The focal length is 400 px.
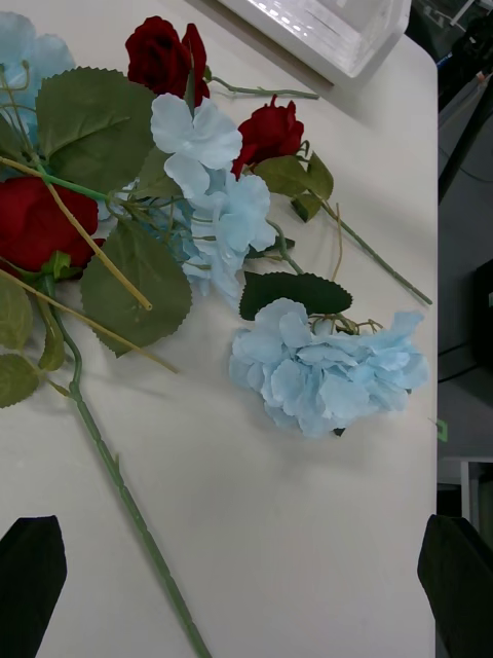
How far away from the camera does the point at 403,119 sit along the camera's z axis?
27.53 inches

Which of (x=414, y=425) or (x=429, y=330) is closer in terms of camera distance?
(x=414, y=425)

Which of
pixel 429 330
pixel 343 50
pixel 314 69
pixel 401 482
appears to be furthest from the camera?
pixel 343 50

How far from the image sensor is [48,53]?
292 mm

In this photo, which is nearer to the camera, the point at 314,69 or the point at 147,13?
the point at 147,13

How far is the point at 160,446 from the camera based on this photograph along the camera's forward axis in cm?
29.5

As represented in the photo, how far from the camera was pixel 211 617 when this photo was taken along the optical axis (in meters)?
0.264

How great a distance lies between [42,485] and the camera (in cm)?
25.4

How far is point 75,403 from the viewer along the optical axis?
28.3 cm

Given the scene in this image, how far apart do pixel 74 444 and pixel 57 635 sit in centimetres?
10.7

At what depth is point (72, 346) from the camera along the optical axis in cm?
29.6

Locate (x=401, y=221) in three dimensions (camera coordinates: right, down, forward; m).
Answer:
(0.220, -0.151, 0.563)

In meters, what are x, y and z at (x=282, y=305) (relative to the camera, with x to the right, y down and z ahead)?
(0.030, -0.018, 0.314)

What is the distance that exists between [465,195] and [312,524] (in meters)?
2.519

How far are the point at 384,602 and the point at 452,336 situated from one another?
1627 mm

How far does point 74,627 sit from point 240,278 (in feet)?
0.958

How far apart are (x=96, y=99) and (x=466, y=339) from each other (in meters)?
1.847

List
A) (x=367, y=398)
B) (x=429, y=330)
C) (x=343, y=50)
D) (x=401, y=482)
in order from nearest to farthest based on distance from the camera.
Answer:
(x=367, y=398)
(x=401, y=482)
(x=429, y=330)
(x=343, y=50)

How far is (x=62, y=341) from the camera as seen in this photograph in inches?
10.69

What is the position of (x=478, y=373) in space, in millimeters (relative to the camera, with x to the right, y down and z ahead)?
(1013, 193, 1734)

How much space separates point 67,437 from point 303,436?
19.0 centimetres

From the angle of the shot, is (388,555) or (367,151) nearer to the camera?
(388,555)

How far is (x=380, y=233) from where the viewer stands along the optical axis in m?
0.527
